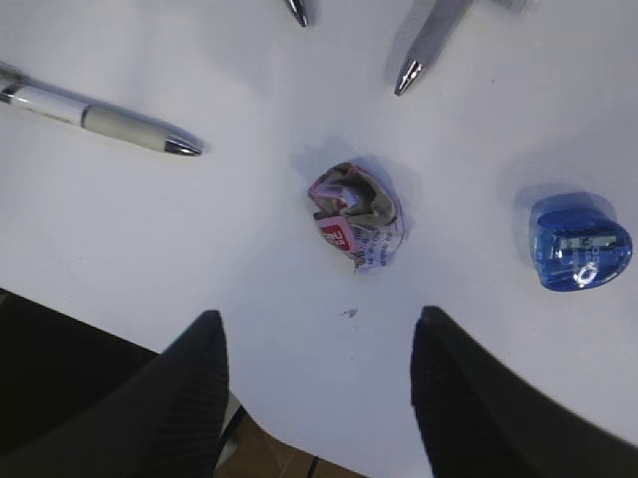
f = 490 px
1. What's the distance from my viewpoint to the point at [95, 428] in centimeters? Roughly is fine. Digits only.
7
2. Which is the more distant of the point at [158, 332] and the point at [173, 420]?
point at [158, 332]
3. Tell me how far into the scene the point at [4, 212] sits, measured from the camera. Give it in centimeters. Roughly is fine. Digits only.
26
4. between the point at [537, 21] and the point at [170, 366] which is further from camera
point at [537, 21]
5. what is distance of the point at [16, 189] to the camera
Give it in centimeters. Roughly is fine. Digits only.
25
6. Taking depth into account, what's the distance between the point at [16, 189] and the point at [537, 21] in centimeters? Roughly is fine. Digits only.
26
